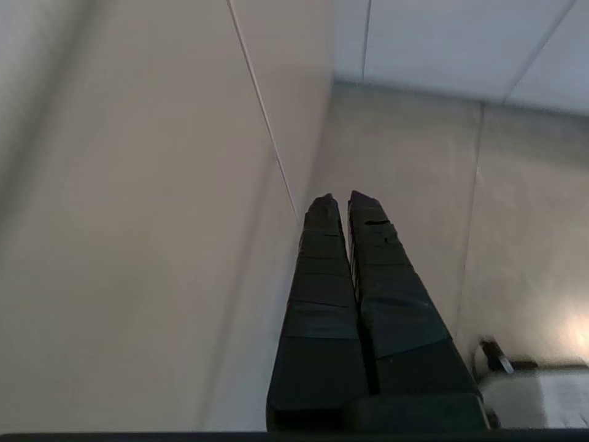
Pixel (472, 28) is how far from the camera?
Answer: That's 711 millimeters.
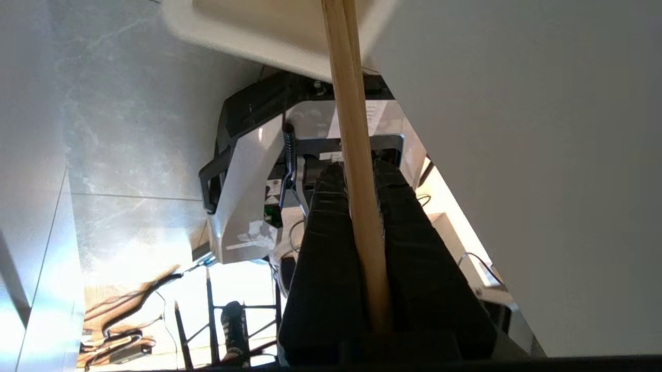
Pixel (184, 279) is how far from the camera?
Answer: That's 1475 millimeters.
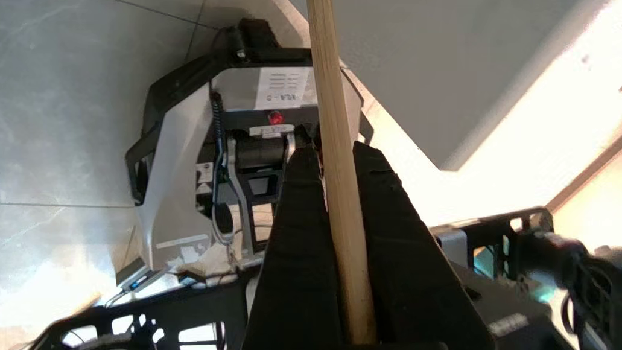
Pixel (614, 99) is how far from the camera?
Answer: That's 1697 millimeters.
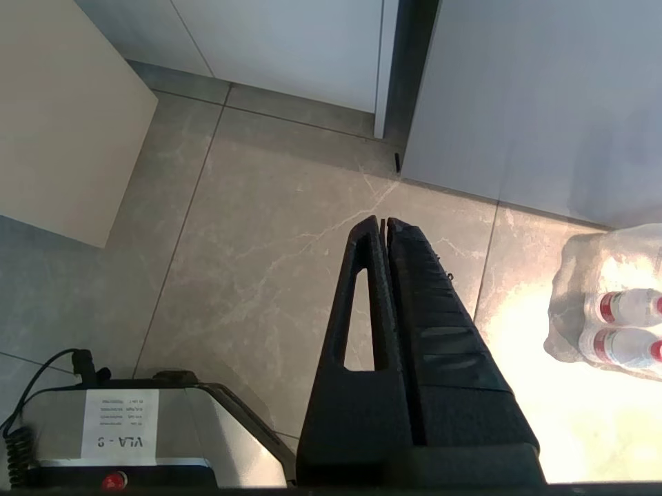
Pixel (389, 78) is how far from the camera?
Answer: That's 709 millimeters.
